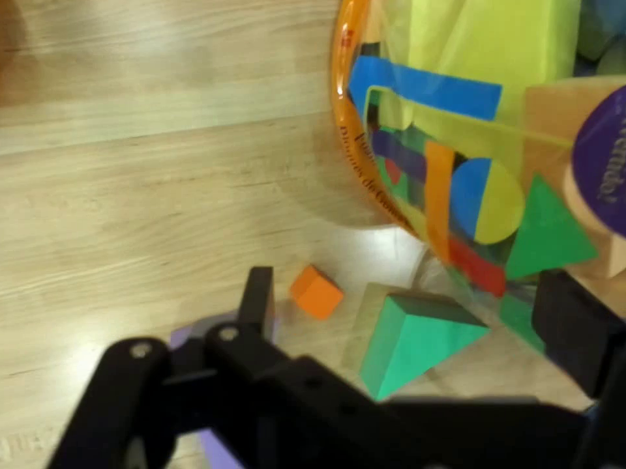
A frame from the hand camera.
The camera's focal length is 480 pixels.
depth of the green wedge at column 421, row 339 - 35 cm
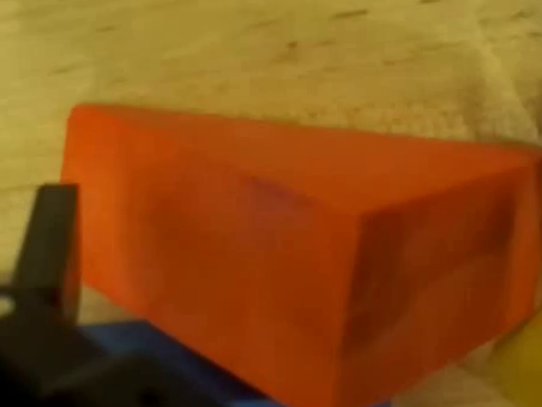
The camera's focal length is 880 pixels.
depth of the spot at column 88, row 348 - 10 cm
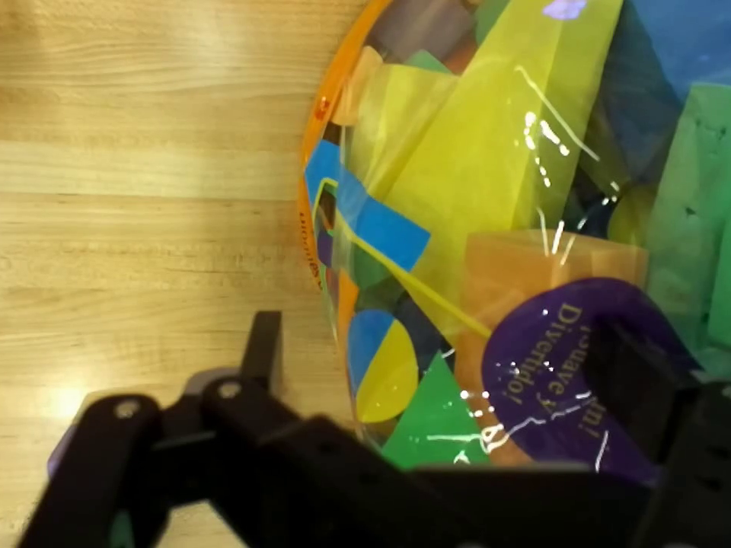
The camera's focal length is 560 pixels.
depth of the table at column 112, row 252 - 29 cm
